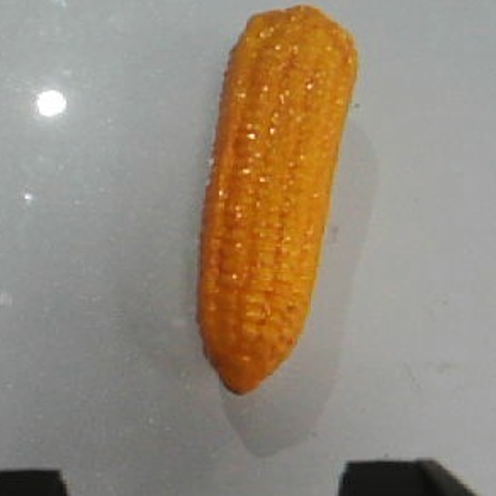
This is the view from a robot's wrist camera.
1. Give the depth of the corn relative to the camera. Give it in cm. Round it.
28
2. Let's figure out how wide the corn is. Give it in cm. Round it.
4
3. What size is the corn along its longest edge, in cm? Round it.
13
